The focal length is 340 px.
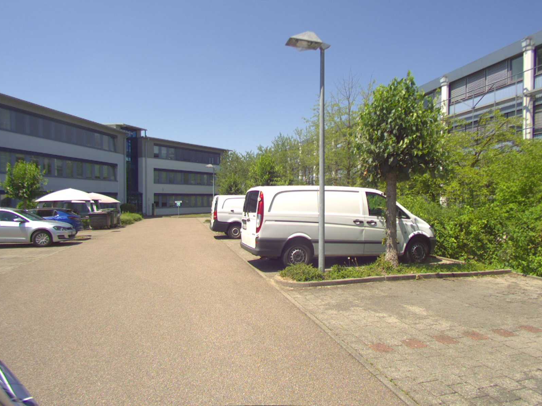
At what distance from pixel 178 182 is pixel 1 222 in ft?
117

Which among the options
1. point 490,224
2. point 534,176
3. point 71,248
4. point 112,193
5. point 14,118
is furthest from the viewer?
point 112,193

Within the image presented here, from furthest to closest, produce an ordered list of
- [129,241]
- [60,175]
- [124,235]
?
[60,175], [124,235], [129,241]

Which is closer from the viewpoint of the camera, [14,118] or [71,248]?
[71,248]

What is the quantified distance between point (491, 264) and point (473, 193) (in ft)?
17.4

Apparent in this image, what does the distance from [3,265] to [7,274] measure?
5.03 ft

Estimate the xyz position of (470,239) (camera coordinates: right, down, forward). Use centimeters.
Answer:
(500, 89, 854)

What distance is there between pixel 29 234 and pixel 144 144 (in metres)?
32.3

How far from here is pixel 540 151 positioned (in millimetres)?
8653

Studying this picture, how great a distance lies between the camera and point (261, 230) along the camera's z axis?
7.18 meters

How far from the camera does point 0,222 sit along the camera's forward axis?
40.1ft

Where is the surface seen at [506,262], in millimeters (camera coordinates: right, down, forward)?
(5200, 1282, 7521)

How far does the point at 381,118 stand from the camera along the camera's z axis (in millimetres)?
6998

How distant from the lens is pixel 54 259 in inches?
382

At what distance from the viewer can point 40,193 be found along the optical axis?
595 inches

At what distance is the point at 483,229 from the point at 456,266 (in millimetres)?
1340

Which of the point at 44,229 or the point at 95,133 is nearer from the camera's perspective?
the point at 44,229

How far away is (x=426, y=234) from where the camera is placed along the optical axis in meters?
8.33

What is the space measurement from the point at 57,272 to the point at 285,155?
29946mm

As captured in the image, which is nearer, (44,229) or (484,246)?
(484,246)

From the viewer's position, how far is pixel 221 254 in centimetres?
1035

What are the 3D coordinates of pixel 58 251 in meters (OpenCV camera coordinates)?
(-7.34, 1.63, 11.58)

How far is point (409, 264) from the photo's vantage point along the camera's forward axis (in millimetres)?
8391
